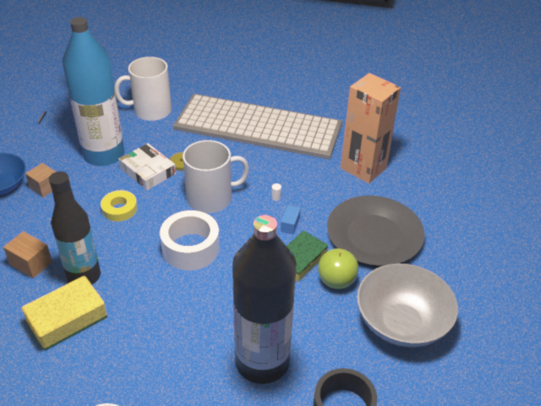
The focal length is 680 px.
What is the distance between the camera and the box near (369, 127) in m? -> about 1.32 m
Find the distance between the block near (28, 255) and the camera. Give it in m. -> about 1.18 m
Out of pixel (65, 99) and pixel (375, 310), which one is the farther away? -> pixel (65, 99)
distance camera pixel (199, 31)
Give it in m. -> about 1.84 m
Estimate depth: the sponge near (64, 312). Give it in m. -> about 1.10 m
